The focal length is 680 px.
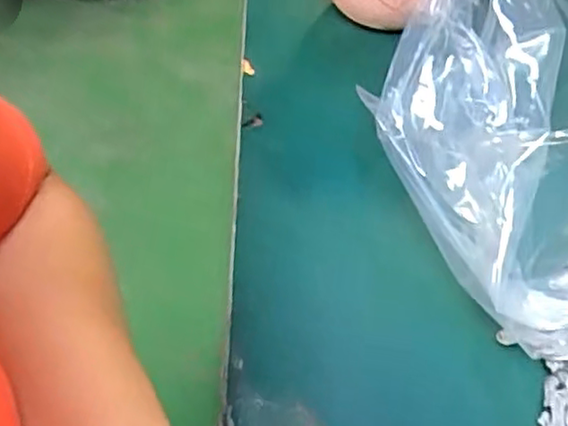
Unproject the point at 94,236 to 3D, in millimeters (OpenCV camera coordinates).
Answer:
(-89, 11, 329)

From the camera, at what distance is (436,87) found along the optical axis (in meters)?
0.373

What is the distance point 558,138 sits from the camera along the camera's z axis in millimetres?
458

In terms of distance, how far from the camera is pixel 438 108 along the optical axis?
1.224 ft

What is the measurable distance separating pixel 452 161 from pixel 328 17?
275mm

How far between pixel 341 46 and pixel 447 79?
224 millimetres

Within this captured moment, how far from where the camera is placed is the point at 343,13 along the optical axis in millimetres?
571

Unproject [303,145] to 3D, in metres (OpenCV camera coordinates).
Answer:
(0.015, -0.048, 0.485)

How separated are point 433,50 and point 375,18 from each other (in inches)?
7.83

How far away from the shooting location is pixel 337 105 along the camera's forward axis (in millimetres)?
508

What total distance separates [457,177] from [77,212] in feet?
0.653

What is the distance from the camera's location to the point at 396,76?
360 mm

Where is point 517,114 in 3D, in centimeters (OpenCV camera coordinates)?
(12.7, -5.4, 35.9)

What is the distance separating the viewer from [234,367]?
0.364 m

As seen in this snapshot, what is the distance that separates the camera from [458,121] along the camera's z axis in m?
0.361

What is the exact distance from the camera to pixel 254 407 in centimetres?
35.2
